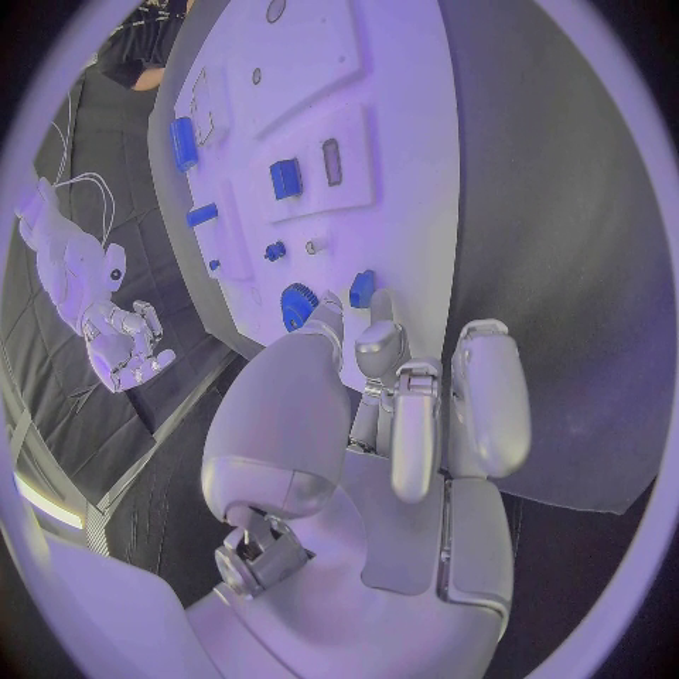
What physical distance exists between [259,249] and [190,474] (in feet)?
3.037

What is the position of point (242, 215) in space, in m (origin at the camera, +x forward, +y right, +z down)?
(0.188, -0.117, -0.118)

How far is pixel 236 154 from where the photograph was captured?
0.482 feet

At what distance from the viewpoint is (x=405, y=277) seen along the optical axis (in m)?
0.126

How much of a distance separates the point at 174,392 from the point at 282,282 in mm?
1274

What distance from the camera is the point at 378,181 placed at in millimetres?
102

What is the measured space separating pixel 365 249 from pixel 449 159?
0.243 ft

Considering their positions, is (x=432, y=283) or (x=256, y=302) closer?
(x=432, y=283)

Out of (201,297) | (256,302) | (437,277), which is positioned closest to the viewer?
(437,277)

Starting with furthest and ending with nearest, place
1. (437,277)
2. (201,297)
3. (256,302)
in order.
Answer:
(201,297) > (256,302) > (437,277)

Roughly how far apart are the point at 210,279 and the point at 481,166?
0.476 meters

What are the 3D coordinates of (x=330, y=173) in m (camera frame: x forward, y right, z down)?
(0.108, -0.008, -0.089)

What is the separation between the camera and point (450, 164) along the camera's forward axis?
0.076 metres

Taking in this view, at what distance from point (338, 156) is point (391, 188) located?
0.037m

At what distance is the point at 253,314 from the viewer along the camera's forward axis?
0.976 ft

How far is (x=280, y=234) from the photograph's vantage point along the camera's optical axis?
0.564 feet

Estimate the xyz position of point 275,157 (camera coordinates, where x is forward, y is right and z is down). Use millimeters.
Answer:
(124, -55, -121)

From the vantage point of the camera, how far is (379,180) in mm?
101

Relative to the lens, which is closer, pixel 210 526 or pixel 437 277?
pixel 437 277

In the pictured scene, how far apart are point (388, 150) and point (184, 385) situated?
143.7cm

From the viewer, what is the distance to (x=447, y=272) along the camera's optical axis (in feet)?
0.347

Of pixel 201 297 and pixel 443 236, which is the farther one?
pixel 201 297

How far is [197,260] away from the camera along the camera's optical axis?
0.369 m
